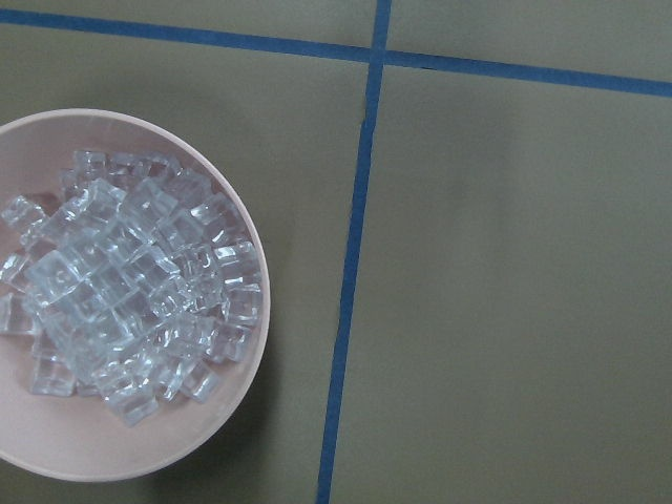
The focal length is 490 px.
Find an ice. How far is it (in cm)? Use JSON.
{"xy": [17, 322], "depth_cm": 31.5}
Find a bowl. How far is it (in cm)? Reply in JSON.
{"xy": [64, 438], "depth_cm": 29.7}
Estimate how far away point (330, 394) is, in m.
0.360
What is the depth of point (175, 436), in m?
0.292
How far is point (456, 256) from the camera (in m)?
0.352
